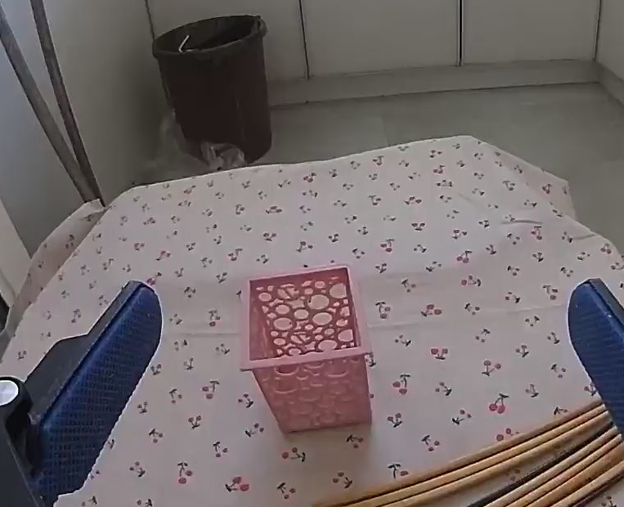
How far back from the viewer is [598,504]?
0.270m

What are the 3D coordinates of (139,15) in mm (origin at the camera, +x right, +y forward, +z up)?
(-439, 1086, 556)

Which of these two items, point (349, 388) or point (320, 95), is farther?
point (320, 95)

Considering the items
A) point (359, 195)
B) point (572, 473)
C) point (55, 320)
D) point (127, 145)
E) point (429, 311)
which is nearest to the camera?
point (572, 473)

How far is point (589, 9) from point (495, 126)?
43.7 centimetres

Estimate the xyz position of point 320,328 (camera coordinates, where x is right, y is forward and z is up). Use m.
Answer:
(0.006, 0.375, -0.056)

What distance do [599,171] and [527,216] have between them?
61.6 centimetres

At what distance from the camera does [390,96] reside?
129.0 cm

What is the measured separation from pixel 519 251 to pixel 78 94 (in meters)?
0.810

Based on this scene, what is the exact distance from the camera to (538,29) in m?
1.122

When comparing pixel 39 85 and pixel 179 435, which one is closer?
pixel 179 435

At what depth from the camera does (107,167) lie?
37.97 inches

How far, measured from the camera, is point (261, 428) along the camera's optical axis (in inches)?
14.37

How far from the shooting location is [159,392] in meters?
0.396

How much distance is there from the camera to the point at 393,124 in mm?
1193

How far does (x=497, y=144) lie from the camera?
107.4 cm

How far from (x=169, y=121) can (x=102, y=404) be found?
107.4 cm

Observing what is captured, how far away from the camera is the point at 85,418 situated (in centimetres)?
8.1

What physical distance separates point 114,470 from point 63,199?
0.593 m

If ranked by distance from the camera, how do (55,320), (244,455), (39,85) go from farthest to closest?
1. (39,85)
2. (55,320)
3. (244,455)

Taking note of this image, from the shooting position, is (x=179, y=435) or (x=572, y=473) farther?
(x=179, y=435)

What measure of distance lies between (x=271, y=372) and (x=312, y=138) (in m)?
0.961

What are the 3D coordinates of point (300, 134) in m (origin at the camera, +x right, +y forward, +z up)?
(-0.029, 1.207, 0.288)
